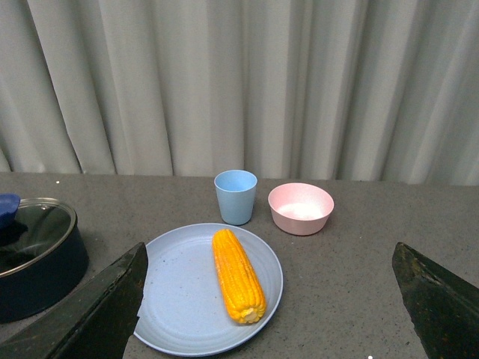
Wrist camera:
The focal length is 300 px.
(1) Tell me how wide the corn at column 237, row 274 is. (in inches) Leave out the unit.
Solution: 2.0
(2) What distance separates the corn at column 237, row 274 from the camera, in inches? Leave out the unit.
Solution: 15.4
